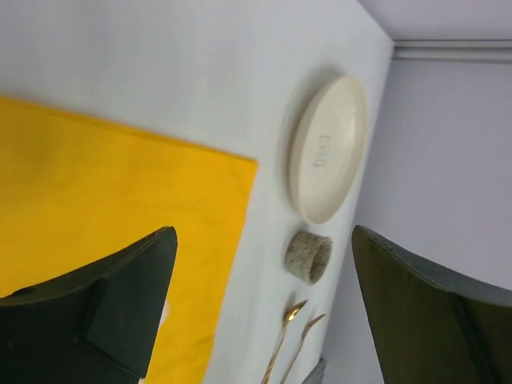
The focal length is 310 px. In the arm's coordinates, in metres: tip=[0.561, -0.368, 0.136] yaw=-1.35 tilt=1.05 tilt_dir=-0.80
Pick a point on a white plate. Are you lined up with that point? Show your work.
White plate: at (330, 142)
Where the gripper would land if it went straight down: (136, 189)
Gap right in the image ~ 0.287 m
Gap up in the image ~ -0.027 m (measured in the arm's xy plane; from this camera angle, the point appears above the landing spot)
Image right, in the arm's axes = (cos(yaw), sin(yaw)) = (cos(-1.35), sin(-1.35)) = (0.219, -0.976)
Image up, in the arm's axes = (-sin(yaw), cos(yaw)) = (0.976, 0.219)
Move = gap right * image right + gap up * image up = 0.287 * (0.219, -0.976) + (-0.027) * (0.976, 0.219) = (0.037, -0.286) m
Goal = tip + move = (0.561, -0.368) + (0.037, -0.286) = (0.598, -0.654) m
Distance to move = sqrt(0.037**2 + (-0.286)**2) = 0.288 m
Lined up (within 0.02 m)? 0.288 >= 0.02, so no
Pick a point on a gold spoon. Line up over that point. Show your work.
Gold spoon: at (290, 315)
Where the gripper would land if it went straight down: (136, 189)
Gap right in the image ~ 0.220 m
Gap up in the image ~ -0.288 m
Image right, in the arm's axes = (cos(yaw), sin(yaw)) = (cos(-1.35), sin(-1.35)) = (0.219, -0.976)
Image up, in the arm's axes = (-sin(yaw), cos(yaw)) = (0.976, 0.219)
Move = gap right * image right + gap up * image up = 0.220 * (0.219, -0.976) + (-0.288) * (0.976, 0.219) = (-0.233, -0.278) m
Goal = tip + move = (0.561, -0.368) + (-0.233, -0.278) = (0.328, -0.646) m
Distance to move = sqrt((-0.233)**2 + (-0.278)**2) = 0.363 m
Lined up already (within 0.02 m)? 0.363 >= 0.02, so no
